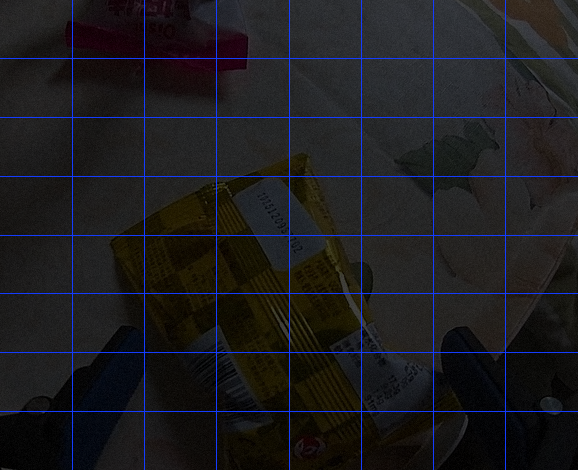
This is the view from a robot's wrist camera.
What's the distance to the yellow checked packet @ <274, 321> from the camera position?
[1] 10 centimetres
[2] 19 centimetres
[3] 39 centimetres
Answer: [1]
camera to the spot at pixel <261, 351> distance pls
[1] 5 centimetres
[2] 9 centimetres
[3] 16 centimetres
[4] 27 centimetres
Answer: [2]
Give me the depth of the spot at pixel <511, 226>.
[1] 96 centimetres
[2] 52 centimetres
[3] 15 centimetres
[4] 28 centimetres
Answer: [3]
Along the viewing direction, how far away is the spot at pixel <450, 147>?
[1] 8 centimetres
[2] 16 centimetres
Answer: [2]
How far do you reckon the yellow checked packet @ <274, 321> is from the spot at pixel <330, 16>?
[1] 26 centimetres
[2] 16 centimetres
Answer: [2]
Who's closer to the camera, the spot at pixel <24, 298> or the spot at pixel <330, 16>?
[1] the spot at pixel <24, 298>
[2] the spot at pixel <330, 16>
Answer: [1]
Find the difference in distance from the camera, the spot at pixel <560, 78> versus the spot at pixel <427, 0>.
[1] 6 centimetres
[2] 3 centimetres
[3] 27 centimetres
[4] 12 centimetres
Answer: [3]
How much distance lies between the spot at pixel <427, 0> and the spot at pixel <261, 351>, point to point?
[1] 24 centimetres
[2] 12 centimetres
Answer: [1]
